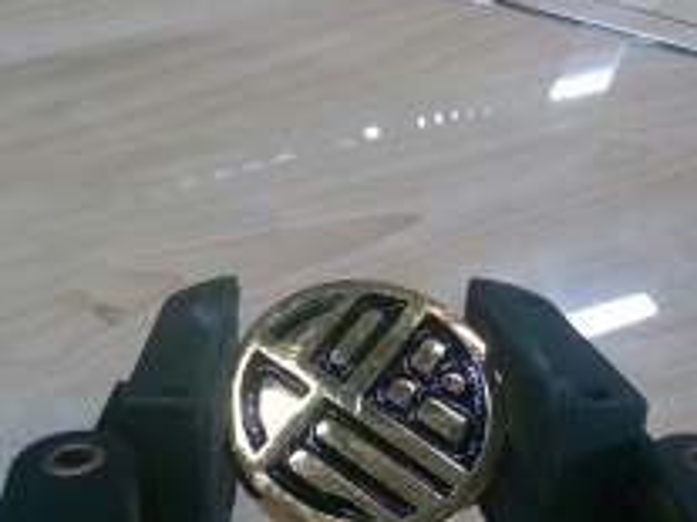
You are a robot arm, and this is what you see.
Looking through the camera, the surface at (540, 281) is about 21.4 centimetres away.
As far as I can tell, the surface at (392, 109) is 25.0 centimetres from the camera.
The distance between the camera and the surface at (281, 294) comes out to 20.2 centimetres.
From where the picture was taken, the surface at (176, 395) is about 7.4 centimetres away.
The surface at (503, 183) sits 23.5 centimetres from the camera.
